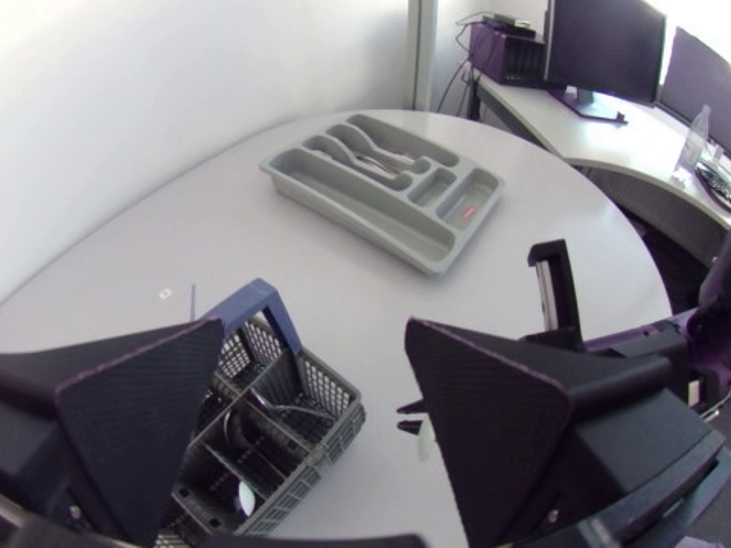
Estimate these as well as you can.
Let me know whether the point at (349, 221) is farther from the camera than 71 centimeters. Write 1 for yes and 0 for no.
0
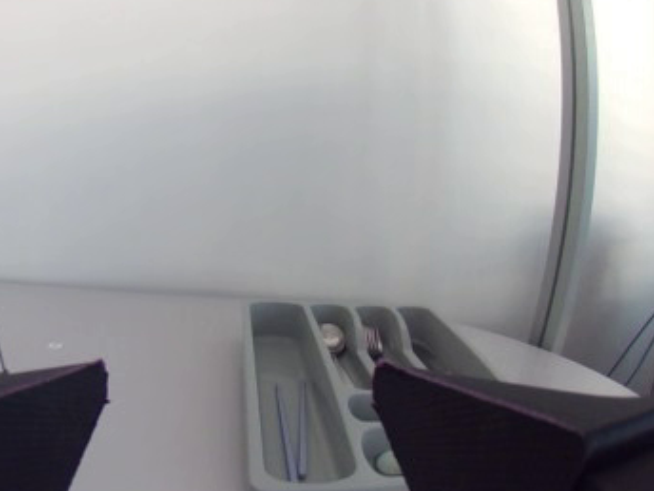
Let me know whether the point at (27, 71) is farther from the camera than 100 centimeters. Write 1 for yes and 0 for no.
0
